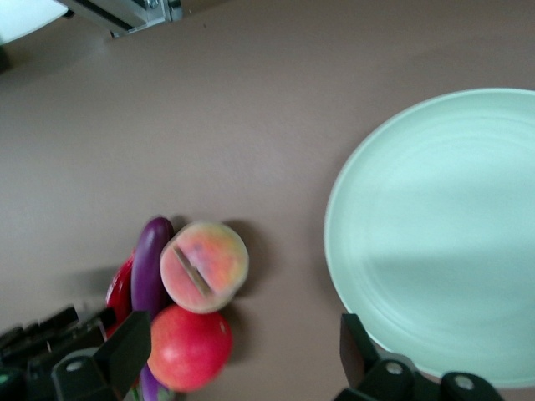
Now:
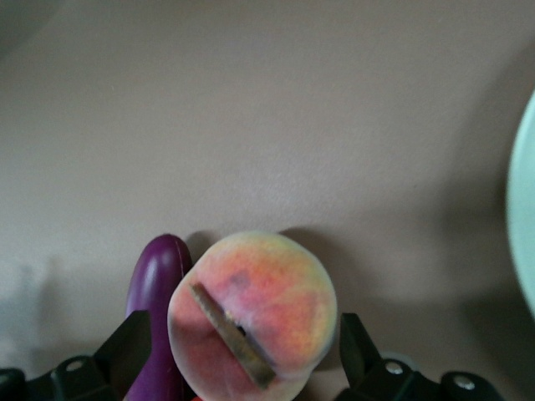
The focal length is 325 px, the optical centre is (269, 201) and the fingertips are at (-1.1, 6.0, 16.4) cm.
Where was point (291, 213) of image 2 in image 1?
[232, 210]
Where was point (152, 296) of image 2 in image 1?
[151, 250]
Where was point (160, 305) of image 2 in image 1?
[155, 255]
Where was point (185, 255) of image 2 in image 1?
[170, 228]
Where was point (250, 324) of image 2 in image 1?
[201, 268]
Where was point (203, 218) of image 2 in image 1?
[182, 207]
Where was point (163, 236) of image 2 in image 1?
[159, 218]
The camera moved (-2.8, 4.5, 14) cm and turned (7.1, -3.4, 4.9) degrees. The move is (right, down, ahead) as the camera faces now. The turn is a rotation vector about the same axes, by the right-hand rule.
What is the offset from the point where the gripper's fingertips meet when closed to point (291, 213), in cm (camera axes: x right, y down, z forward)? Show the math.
Match in image 1: (232, 210)
Lens distortion: small
Corrected for the turn = (232, 210) rotated by (-7.1, 3.4, -4.9) degrees = (254, 253)
Parallax in y = 253 - 213 = 40 px
Pixels from centre = 253 - 201 = 52 px
Depth = (focal length × move down - pixels from centre × move ahead) / parallax = (325 × 4.5 - 52 × 14) / 40 = (1462.5 - 728) / 40 = 734.5 / 40 = 18.4 cm
Right of the camera = (x - centre x) × depth / focal length = (291 - 269) × 18.4 / 325 = 1.2 cm
Down from the camera = (y - centre y) × depth / focal length = (213 - 201) × 18.4 / 325 = 0.7 cm
From the fingertips = (right, down, depth) - fingertips = (1.2, 0.7, 18.4) - (-1.1, 6.0, 16.4) = (2.3, -5.3, 2.0) cm
If I closed now, would that point be between the fingertips? no
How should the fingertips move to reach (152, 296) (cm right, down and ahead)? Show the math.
Match in image 1: (151, 250)
Lens distortion: small
Corrected for the turn = (151, 250) rotated by (-7.1, 3.4, -4.9) degrees = (176, 300)
Parallax in x = 176 - 152 = 24 px
Pixels from centre = 176 - 269 = -93 px
Depth = (focal length × move right - pixels from centre × move ahead) / parallax = (325 × (-2.8) - (-93) × 14) / 24 = (-910 - (-1302)) / 24 = 392 / 24 = 16.3 cm
Right of the camera = (x - centre x) × depth / focal length = (152 - 269) × 16.3 / 325 = -5.9 cm
Down from the camera = (y - centre y) × depth / focal length = (296 - 201) × 16.3 / 325 = 4.8 cm
From the fingertips = (right, down, depth) - fingertips = (-5.9, 4.8, 16.3) - (-1.1, 6.0, 16.4) = (-4.8, -1.2, -0.1) cm
If I closed now, would that point be between the fingertips? maybe
